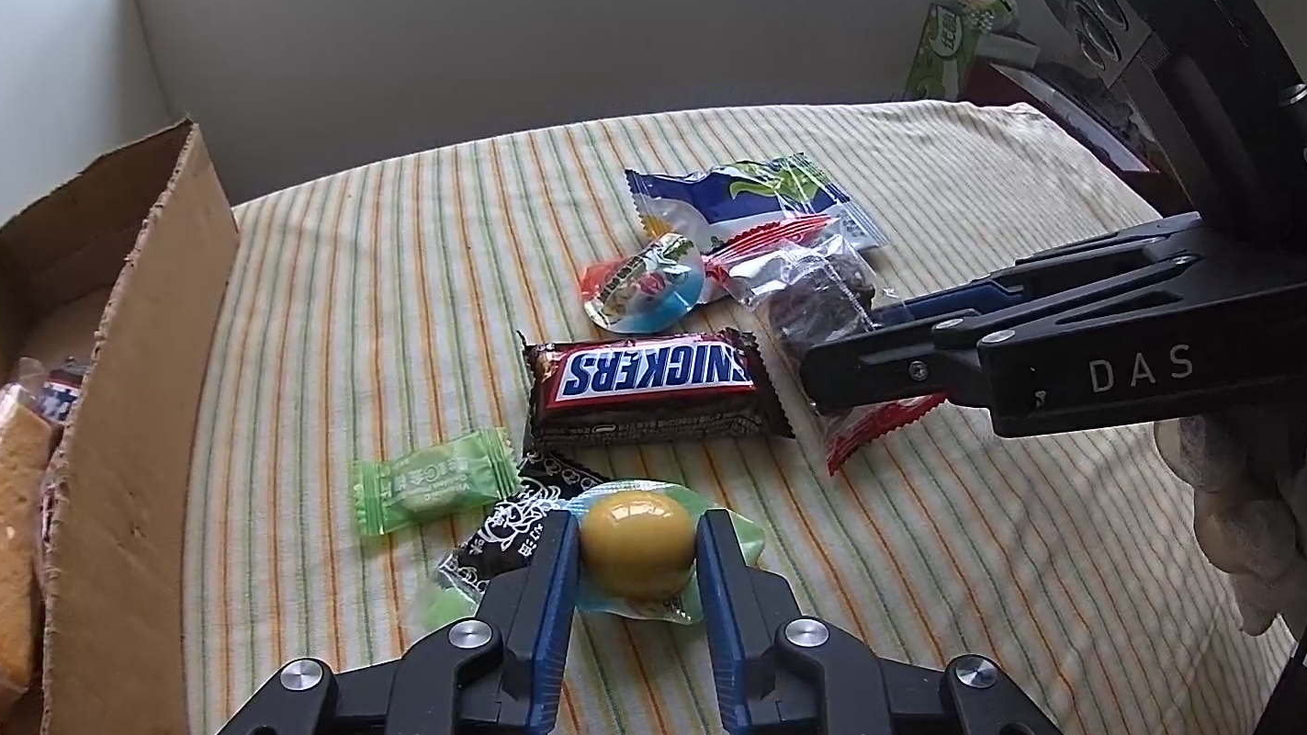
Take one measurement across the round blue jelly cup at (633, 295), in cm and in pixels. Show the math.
True size ≈ 4.0 cm
Edges: (589, 316), (702, 264)
Apparent size = √((702 - 589)² + (316 - 264)²) = 124 px
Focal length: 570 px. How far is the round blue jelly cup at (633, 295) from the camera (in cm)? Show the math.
Depth = focal length × true size / apparent size = 570 × 4.0 / 124 = 18.4 cm
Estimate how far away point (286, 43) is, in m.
0.461
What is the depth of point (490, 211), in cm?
22.1
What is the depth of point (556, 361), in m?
0.153
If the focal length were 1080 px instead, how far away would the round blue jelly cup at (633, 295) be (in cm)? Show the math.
Depth = focal length × true size / apparent size = 1080 × 4.0 / 124 = 34.8 cm
